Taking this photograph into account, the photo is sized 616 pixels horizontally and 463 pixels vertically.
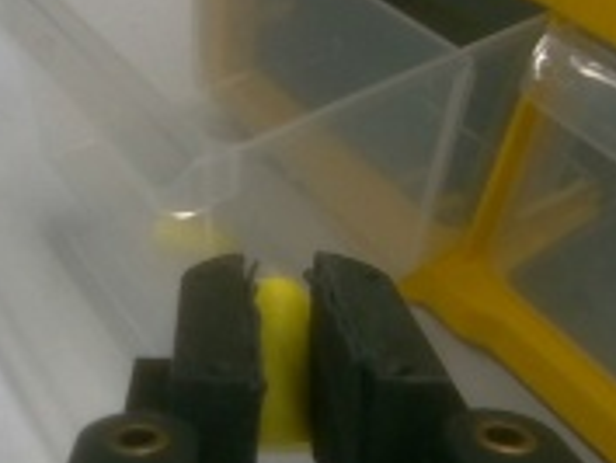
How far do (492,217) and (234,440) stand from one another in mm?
163

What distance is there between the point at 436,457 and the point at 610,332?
15.4cm

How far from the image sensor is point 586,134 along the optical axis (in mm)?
178

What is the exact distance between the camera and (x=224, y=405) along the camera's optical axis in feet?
0.247

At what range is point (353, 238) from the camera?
7.68 inches

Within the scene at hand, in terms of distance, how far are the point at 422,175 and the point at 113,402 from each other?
10.9 centimetres

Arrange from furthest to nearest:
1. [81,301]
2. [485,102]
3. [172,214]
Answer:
[81,301], [485,102], [172,214]

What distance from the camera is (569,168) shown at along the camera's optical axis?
0.669 feet

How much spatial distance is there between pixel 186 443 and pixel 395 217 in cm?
14.0

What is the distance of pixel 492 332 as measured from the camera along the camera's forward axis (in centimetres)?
23.2

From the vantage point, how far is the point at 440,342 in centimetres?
24.7

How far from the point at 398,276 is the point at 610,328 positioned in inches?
2.25

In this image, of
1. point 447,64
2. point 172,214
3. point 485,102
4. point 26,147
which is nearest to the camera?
point 172,214

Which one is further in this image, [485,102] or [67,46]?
[485,102]

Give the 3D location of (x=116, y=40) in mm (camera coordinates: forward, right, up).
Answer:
(243, -63, 62)

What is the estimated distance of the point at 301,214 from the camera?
17.1 centimetres

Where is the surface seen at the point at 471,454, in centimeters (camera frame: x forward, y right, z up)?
(6.9, 1.4, -2.0)

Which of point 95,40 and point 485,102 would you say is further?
point 485,102

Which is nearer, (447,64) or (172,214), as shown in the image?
(172,214)

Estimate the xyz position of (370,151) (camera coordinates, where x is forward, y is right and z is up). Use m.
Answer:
(0.173, 0.013, 0.018)

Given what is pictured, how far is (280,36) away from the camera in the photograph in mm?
235

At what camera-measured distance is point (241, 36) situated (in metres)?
0.254

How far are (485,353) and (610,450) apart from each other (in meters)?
0.047
